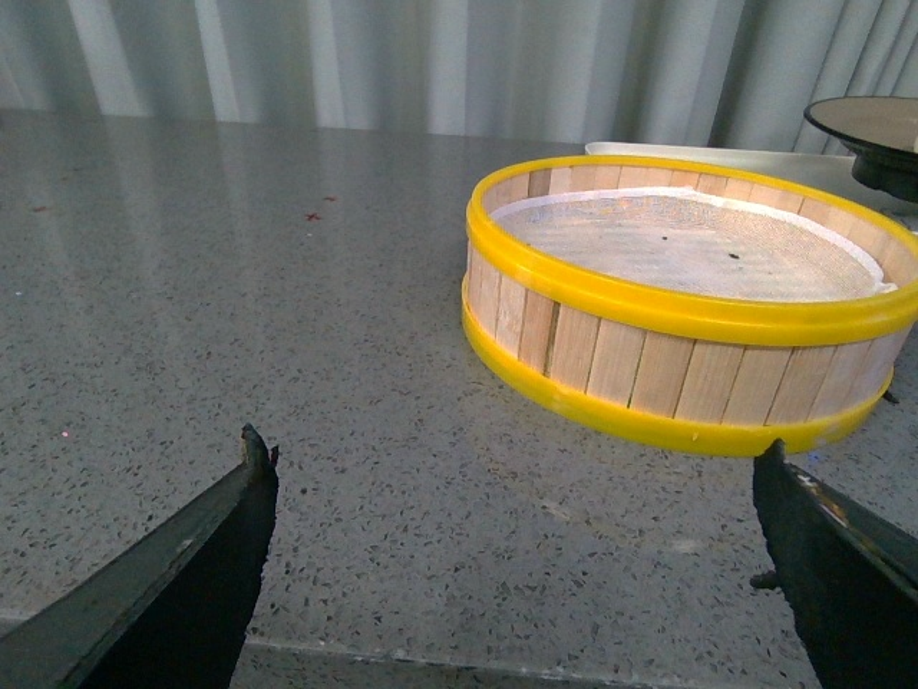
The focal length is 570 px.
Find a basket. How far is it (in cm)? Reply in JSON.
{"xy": [667, 366], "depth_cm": 21.1}
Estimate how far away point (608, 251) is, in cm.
34.0
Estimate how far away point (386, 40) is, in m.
0.684
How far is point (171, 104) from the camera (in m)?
0.729
